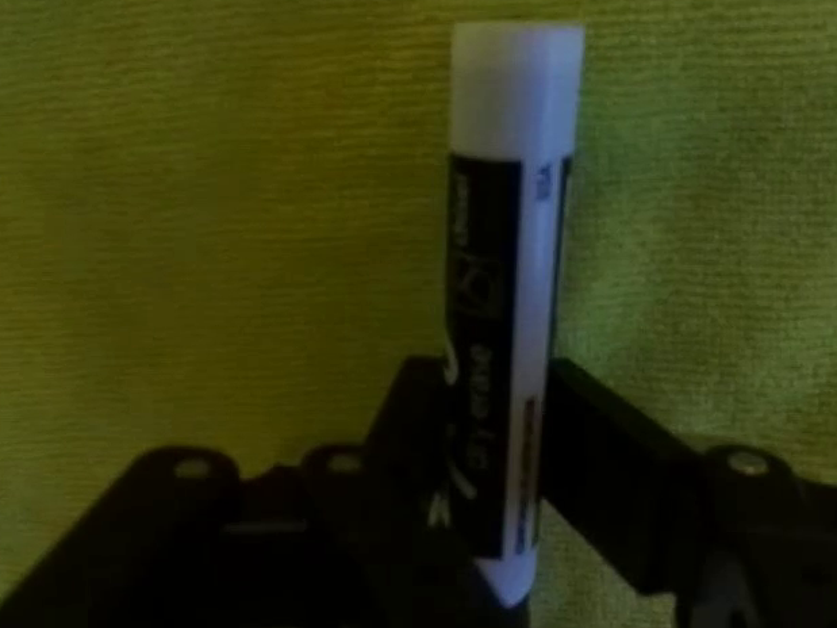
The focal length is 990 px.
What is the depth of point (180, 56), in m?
0.164
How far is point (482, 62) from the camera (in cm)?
13.9
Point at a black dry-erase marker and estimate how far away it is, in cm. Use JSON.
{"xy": [506, 299], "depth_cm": 14.7}
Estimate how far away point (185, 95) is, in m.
0.166
